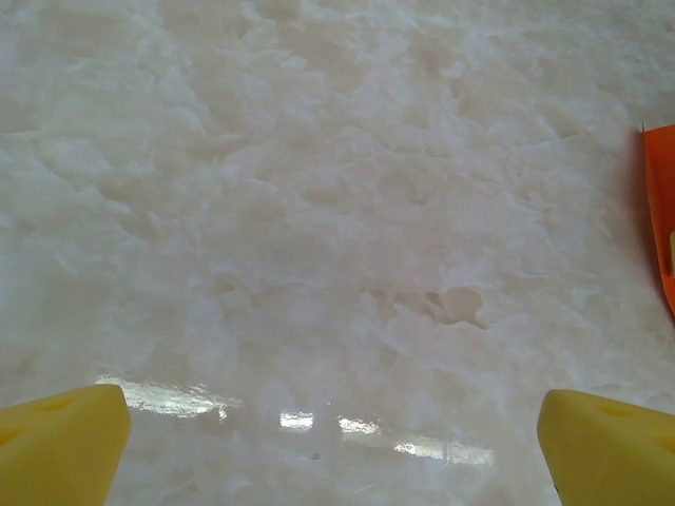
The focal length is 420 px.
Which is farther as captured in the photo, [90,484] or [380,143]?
[380,143]

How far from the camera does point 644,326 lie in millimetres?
292

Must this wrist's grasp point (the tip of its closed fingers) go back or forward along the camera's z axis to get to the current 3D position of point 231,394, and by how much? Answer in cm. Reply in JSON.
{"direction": "forward", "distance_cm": 13.8}

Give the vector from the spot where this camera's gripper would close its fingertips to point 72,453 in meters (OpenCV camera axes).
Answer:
(-0.048, 0.002, -0.018)

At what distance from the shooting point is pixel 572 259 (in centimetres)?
30.2

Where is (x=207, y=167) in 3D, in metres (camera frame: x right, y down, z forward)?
(-0.083, -0.060, 0.278)

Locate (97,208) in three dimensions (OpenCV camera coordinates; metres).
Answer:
(-0.145, -0.030, 0.256)

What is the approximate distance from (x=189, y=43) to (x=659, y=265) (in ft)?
1.295

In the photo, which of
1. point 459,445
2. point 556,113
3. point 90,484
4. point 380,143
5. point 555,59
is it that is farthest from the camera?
point 555,59

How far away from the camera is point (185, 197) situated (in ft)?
0.879

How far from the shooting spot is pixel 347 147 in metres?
0.303

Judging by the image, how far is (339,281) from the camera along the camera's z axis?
26.6cm

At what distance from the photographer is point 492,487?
0.238 m

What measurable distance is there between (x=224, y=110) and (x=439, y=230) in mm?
175

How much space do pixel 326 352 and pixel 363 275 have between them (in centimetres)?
5.5

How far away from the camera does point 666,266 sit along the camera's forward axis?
12.12 inches

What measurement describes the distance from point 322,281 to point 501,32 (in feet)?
0.972

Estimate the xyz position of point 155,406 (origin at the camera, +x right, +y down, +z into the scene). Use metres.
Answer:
(-0.095, 0.081, 0.223)

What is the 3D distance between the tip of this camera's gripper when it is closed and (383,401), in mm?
162

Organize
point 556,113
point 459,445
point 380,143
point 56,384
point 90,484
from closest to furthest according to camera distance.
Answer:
point 90,484 → point 56,384 → point 459,445 → point 380,143 → point 556,113

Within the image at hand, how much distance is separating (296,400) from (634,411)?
184mm

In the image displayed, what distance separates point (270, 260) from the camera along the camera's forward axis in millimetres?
263

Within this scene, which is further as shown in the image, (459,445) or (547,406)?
(459,445)

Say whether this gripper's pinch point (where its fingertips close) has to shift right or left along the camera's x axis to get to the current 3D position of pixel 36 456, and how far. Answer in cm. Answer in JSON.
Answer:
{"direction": "left", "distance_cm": 4.9}

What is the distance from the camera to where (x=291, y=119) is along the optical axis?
303 mm

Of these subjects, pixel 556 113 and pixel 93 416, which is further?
pixel 556 113

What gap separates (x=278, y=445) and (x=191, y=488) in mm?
49
